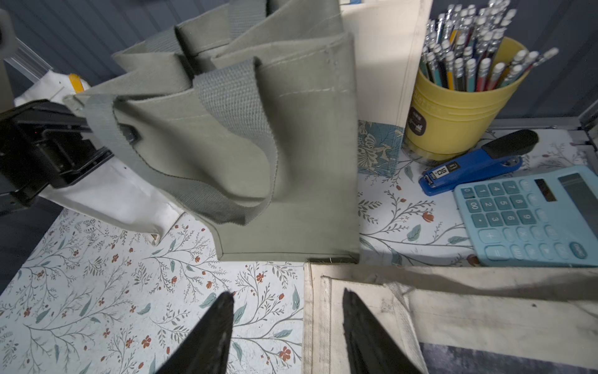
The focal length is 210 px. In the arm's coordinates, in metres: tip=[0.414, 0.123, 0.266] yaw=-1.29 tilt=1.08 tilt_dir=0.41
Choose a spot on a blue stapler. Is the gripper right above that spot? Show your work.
Blue stapler: at (476, 165)
Spot straight below the gripper: (329, 324)
Error right in the picture ≈ 0.239 m
Error up in the picture ≈ 0.190 m
Picture right, in the arm's axes = (cos(yaw), sin(yaw)) = (cos(-1.29), sin(-1.29)) = (0.277, -0.961)
Picture up, in the arm's axes = (-sin(yaw), cos(yaw)) = (0.961, 0.277)
Move = error right * picture right + error up * picture up = 0.239 * (0.277, -0.961) + 0.190 * (0.961, 0.277) = (0.249, -0.177) m
Target = tip + move = (0.414, 0.123) + (0.249, -0.177) = (0.663, -0.054) m
Distance to move = sqrt(0.249^2 + (-0.177)^2) = 0.305 m
Lined up (within 0.02 m)? 0.305 >= 0.02, so no
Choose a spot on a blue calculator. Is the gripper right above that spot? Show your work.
Blue calculator: at (530, 213)
Spot straight below the gripper: (329, 324)
Error right in the picture ≈ 0.284 m
Error up in the picture ≈ 0.120 m
Picture right, in the arm's axes = (cos(yaw), sin(yaw)) = (cos(-1.29), sin(-1.29)) = (0.277, -0.961)
Picture up, in the arm's axes = (-sin(yaw), cos(yaw)) = (0.961, 0.277)
Move = error right * picture right + error up * picture up = 0.284 * (0.277, -0.961) + 0.120 * (0.961, 0.277) = (0.194, -0.240) m
Target = tip + move = (0.414, 0.123) + (0.194, -0.240) = (0.608, -0.117) m
Distance to move = sqrt(0.194^2 + (-0.240)^2) = 0.309 m
Lined up (within 0.02 m)? 0.309 >= 0.02, so no
